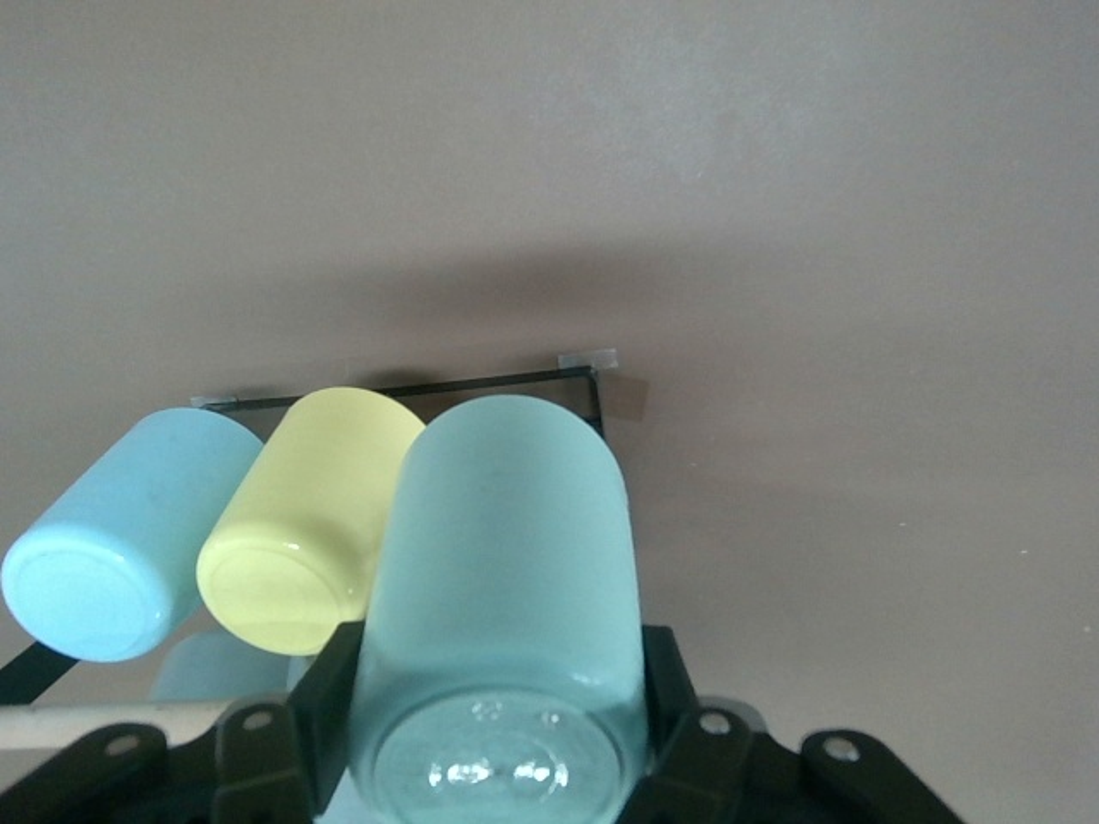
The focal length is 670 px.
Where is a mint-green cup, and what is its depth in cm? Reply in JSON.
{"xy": [498, 711], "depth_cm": 11.1}
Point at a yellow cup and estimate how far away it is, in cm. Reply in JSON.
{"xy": [287, 558], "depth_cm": 20.8}
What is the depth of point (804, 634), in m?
0.394
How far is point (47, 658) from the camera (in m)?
0.296
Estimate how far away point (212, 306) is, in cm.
35.2
